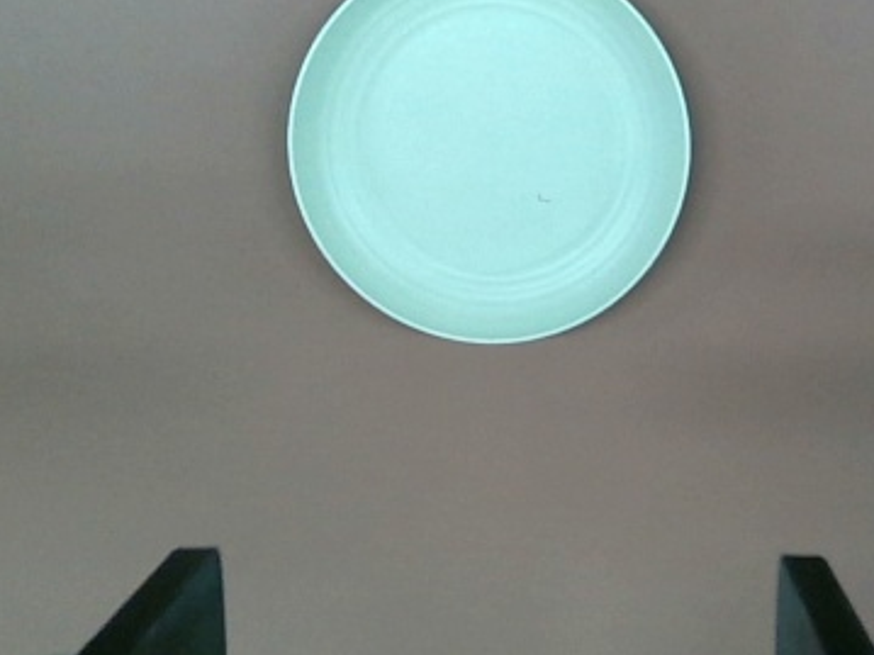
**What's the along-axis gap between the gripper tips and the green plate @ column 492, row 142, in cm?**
39.5 cm

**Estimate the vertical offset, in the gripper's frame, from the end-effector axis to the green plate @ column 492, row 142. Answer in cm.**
Up 6.7 cm

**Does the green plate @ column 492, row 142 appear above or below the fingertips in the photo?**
Above

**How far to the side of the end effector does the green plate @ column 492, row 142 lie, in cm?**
Left 3.1 cm

